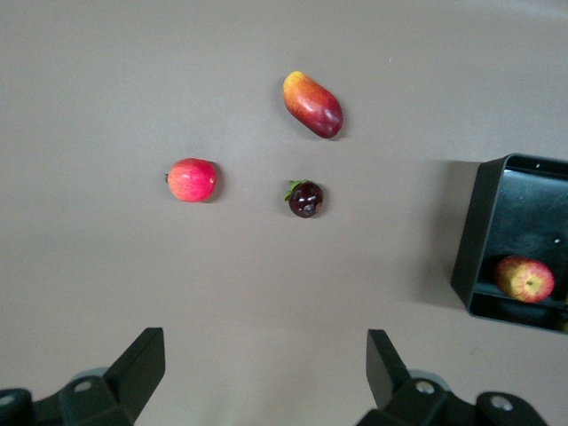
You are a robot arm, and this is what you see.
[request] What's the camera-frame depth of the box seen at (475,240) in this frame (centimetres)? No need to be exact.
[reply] about 52 cm
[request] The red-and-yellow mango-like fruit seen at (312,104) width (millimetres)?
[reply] about 63 mm
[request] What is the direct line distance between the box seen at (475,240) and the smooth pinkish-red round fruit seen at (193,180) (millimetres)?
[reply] about 454 mm
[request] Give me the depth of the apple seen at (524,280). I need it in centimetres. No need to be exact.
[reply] about 52 cm
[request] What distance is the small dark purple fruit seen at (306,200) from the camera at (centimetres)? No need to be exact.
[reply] about 56 cm
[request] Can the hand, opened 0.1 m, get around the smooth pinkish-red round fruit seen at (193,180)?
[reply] yes
